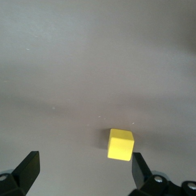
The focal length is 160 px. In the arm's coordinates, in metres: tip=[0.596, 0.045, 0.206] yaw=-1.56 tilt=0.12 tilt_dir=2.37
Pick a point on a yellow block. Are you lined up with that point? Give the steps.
Yellow block: at (121, 144)
Spot straight below the gripper: (99, 106)
Error right in the image: about 0.048 m
Error up in the image: about -0.070 m
Image right, in the arm's axes = (cos(yaw), sin(yaw)) = (cos(-1.56), sin(-1.56)) = (0.011, -1.000)
Image up, in the arm's axes = (-sin(yaw), cos(yaw)) = (1.000, 0.011)
Move = error right * image right + error up * image up = 0.048 * (0.011, -1.000) + (-0.070) * (1.000, 0.011) = (-0.069, -0.049) m
New position = tip + move = (0.596, 0.045) + (-0.069, -0.049) = (0.527, -0.004) m
Distance to move = sqrt((-0.069)^2 + (-0.049)^2) = 0.085 m
Lined up (within 0.02 m)? 0.085 >= 0.02, so no
